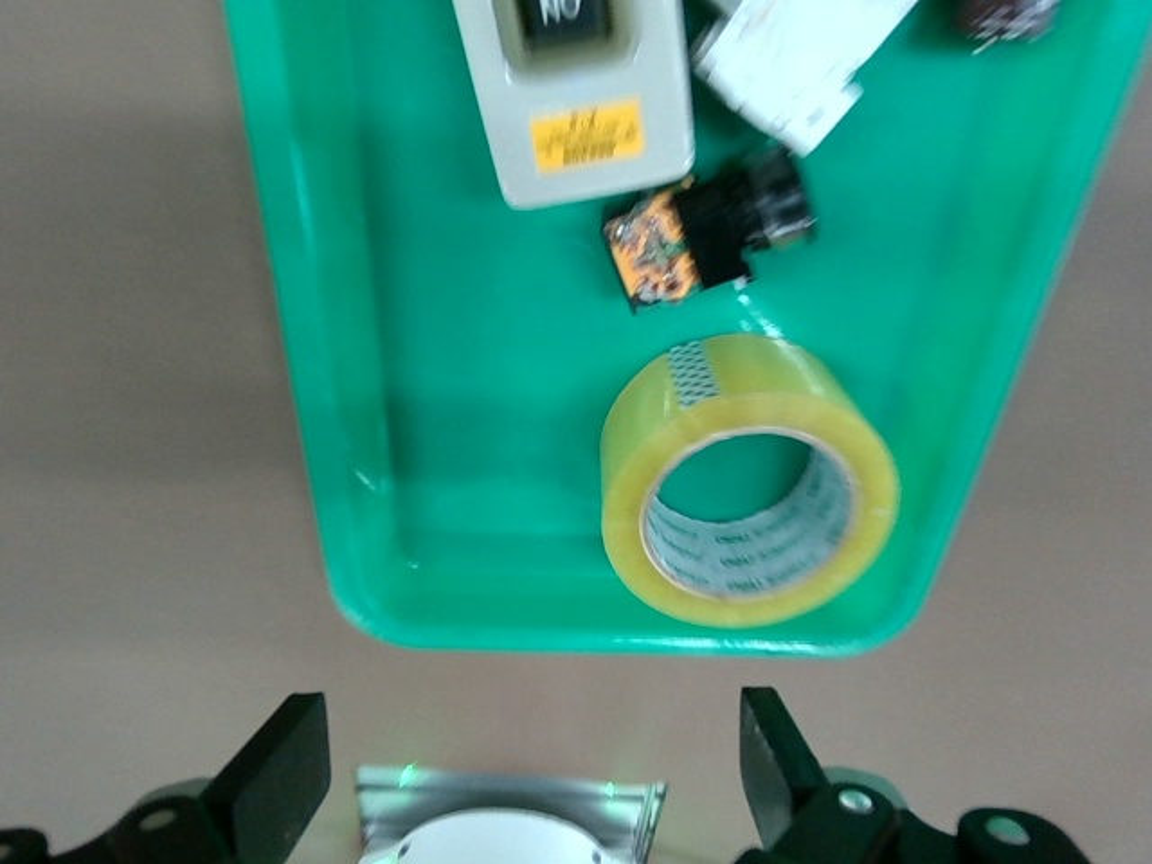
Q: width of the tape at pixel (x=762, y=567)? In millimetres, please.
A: 108
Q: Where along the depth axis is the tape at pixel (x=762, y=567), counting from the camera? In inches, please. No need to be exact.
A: 12
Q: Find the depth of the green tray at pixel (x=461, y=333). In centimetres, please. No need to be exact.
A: 27
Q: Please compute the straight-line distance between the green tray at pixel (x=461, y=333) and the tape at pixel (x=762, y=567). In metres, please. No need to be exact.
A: 0.16
